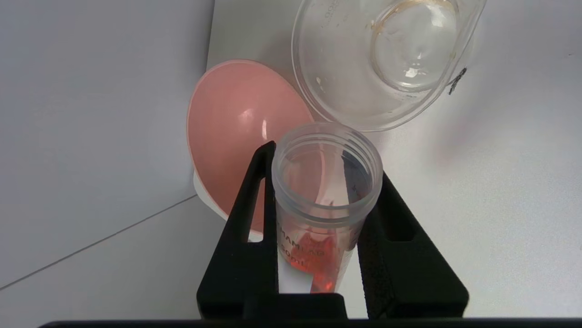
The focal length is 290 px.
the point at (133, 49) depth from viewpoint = 27 centimeters
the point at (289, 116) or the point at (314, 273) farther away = the point at (289, 116)
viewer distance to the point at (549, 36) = 18 centimeters
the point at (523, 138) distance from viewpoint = 20 centimeters
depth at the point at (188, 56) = 32 centimeters
